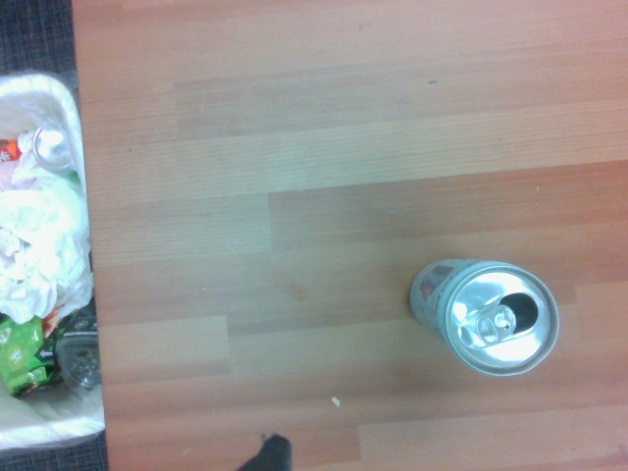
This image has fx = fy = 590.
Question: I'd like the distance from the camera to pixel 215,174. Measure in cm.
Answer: approximately 43.9 cm

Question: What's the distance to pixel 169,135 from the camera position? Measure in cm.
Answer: approximately 44.1 cm

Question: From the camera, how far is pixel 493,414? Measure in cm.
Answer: approximately 43.1 cm

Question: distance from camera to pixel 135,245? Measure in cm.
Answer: approximately 44.0 cm

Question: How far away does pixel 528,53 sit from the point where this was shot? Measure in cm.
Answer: approximately 43.9 cm

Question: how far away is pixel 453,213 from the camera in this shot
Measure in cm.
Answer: approximately 43.5 cm

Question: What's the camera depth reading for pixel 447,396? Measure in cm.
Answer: approximately 43.2 cm

